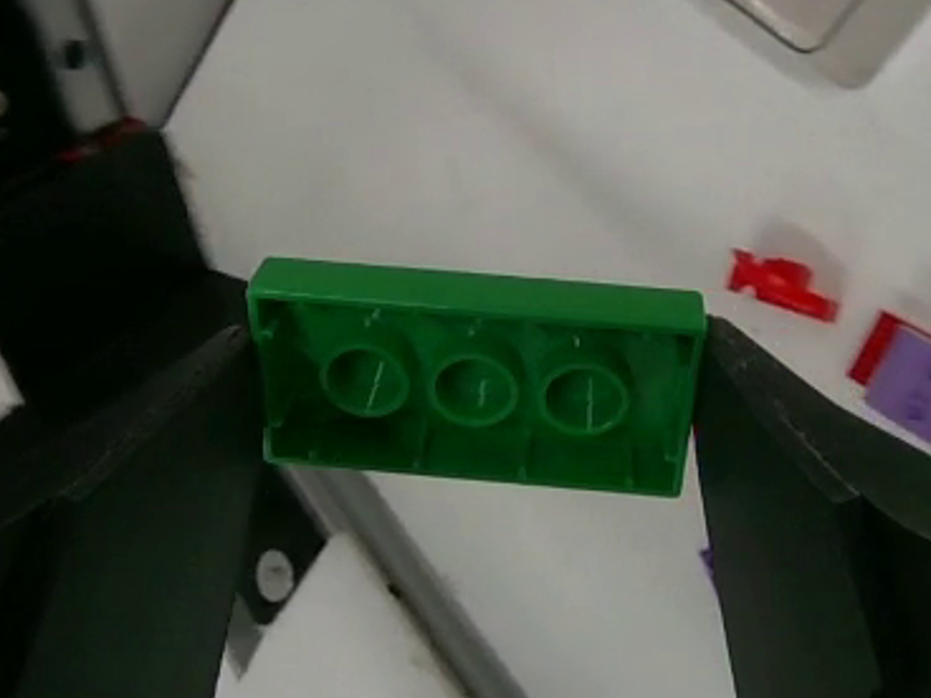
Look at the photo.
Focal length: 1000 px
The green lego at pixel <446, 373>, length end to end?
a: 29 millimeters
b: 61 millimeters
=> b
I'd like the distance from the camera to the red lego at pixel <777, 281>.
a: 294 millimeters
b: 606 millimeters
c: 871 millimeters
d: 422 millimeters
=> d
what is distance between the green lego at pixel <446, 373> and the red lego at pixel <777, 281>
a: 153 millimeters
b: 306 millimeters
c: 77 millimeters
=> b
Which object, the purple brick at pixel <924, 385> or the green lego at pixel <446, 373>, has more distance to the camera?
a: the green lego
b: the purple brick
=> b
